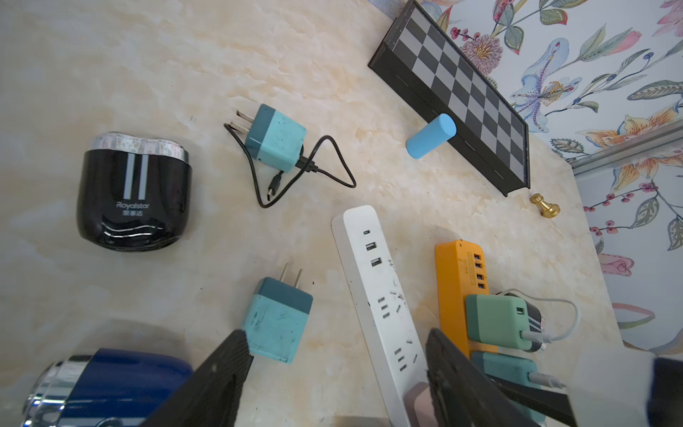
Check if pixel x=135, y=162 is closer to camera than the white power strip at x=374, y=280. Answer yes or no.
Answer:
Yes
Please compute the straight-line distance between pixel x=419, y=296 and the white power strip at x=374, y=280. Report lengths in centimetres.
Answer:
About 8.4 centimetres apart.
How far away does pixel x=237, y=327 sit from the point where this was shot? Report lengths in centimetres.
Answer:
Depth: 17.5 centimetres.
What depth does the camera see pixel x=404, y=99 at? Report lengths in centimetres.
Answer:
I'd estimate 36.1 centimetres.
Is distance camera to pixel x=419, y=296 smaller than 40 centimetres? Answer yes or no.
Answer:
Yes
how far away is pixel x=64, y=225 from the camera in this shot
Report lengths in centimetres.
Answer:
Depth: 14.9 centimetres.
